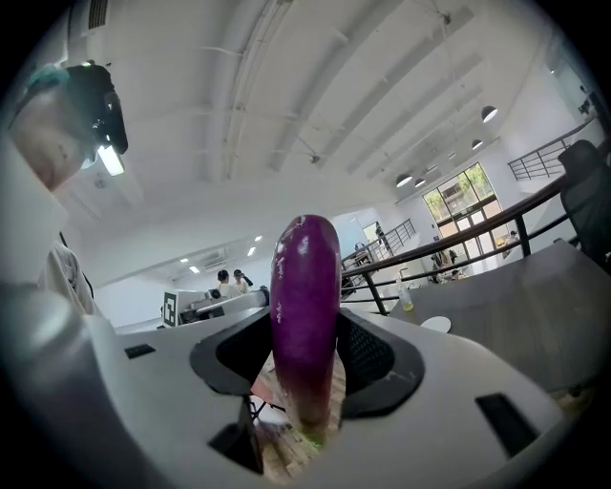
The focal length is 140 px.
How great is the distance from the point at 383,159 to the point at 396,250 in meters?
3.47

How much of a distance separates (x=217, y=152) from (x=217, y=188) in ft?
2.35

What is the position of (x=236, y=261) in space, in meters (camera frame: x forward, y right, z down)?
(6.339, -3.250, 1.000)

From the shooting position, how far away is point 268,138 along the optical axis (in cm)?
230.9

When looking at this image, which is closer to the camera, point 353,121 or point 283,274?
point 283,274

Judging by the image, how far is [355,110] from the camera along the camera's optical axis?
8.095 feet

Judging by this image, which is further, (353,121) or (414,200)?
(414,200)

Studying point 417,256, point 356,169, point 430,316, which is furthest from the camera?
point 356,169

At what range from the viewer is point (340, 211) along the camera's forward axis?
13.459 feet

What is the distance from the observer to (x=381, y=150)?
390.7 cm

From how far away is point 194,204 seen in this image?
6.790ft

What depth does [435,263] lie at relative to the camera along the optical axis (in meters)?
5.54

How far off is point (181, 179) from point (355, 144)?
4247 millimetres

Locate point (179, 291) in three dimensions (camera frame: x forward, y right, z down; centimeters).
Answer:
(16.8, -18.8, 7.8)

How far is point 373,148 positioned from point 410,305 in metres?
4.68

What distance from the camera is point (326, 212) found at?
142.81 inches

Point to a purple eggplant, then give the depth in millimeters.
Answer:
(305, 316), 71 millimeters

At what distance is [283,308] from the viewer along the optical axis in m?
0.07
